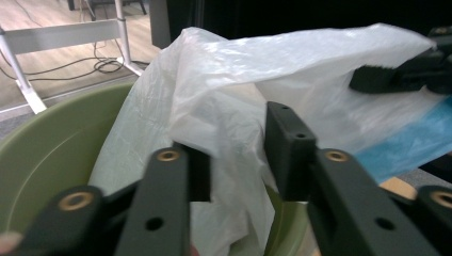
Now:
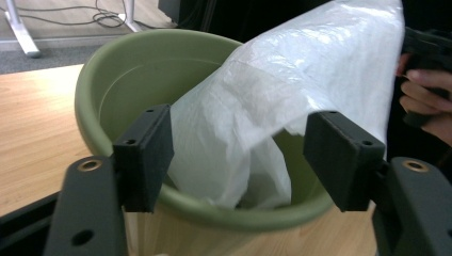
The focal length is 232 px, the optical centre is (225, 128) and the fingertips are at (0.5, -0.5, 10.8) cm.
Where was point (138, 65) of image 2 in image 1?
[75, 133]
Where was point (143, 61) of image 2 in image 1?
[81, 126]
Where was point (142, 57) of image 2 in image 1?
[81, 122]
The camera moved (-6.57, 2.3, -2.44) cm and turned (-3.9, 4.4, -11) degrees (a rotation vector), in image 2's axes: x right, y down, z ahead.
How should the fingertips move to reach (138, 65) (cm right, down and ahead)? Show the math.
Match in image 1: (75, 133)
Lens distortion: small
Without the rotation = (75, 133) rotated by (3.9, -4.4, 11) degrees = (51, 85)
Shift in x = 51 - 138 = -87 px
Pixels from centre = 51 - 225 = -174 px
Depth = (focal length · move right - pixels from centre · move ahead) / shift = (232 · (-6.57) - (-174) · (-2.44)) / (-87) = (-1524.24 - 424.56) / (-87) = -1948.8 / (-87) = 22.4 cm
Right of the camera = (x - centre x) · depth / focal length = (138 - 225) · 22.4 / 232 = -8.4 cm
Down from the camera = (y - centre y) · depth / focal length = (65 - 128) · 22.4 / 232 = -6.1 cm
From the fingertips = (right, down, depth) - fingertips = (-8.4, -6.1, 22.4) - (0.5, -0.5, 10.8) = (-8.9, -5.6, 11.6) cm
Between the fingers? no
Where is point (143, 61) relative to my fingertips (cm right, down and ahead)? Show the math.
Match in image 1: (81, 126)
Lens distortion: small
Without the rotation = (81, 126) rotated by (3.9, -4.4, 11) degrees = (59, 79)
Shift in x = 59 - 143 = -84 px
Pixels from centre = 59 - 225 = -166 px
Depth = (focal length · move right - pixels from centre · move ahead) / shift = (232 · (-6.57) - (-166) · (-2.44)) / (-84) = (-1524.24 - 405.04) / (-84) = -1929.28 / (-84) = 23.0 cm
Right of the camera = (x - centre x) · depth / focal length = (143 - 225) · 23.0 / 232 = -8.1 cm
Down from the camera = (y - centre y) · depth / focal length = (61 - 128) · 23.0 / 232 = -6.6 cm
From the fingertips = (right, down, depth) - fingertips = (-8.1, -6.6, 23.0) - (0.5, -0.5, 10.8) = (-8.6, -6.1, 12.2) cm
Between the fingers? no
